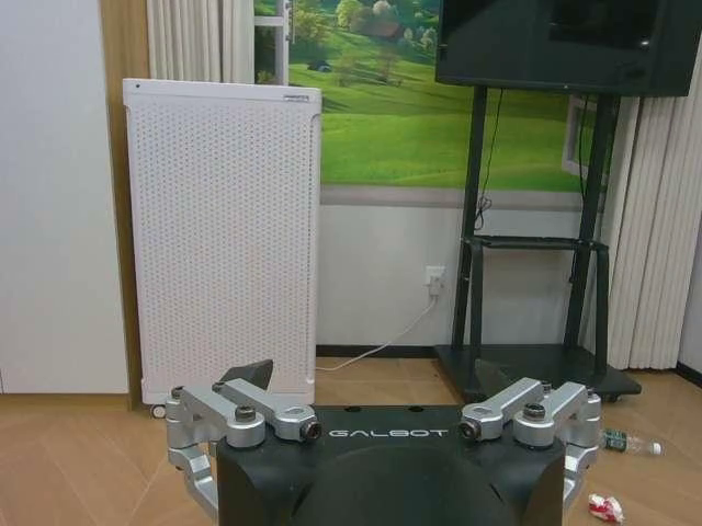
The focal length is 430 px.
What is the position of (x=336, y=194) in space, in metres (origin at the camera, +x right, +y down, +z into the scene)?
(-0.068, -0.306, 1.823)

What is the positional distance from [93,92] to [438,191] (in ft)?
4.19

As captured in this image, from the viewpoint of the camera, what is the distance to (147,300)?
1.34m

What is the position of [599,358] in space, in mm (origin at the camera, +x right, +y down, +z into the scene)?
(977, 363, 1696)

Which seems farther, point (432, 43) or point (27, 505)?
point (432, 43)

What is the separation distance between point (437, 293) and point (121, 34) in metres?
1.49

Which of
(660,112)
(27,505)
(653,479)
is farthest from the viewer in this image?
(660,112)

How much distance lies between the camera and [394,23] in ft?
5.53

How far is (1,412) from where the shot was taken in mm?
1431

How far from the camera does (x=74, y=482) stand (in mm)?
1135

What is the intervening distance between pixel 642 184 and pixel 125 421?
6.971ft

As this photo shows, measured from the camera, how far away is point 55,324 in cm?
137.3

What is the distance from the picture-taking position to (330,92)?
1730mm

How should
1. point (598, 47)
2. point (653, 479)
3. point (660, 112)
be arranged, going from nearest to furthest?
point (653, 479) < point (598, 47) < point (660, 112)

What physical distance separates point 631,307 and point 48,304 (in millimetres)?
2215

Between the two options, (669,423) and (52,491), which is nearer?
(52,491)

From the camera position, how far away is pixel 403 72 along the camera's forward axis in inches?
68.02

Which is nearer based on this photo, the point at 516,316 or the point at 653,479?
the point at 653,479

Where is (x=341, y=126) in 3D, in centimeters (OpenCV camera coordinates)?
(-4.3, -57.4, 176.3)

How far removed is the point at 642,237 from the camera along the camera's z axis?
70.09 inches

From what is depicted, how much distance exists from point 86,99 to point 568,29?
1573 millimetres

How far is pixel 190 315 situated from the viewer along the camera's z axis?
135.7 centimetres

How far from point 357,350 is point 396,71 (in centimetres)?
119.6
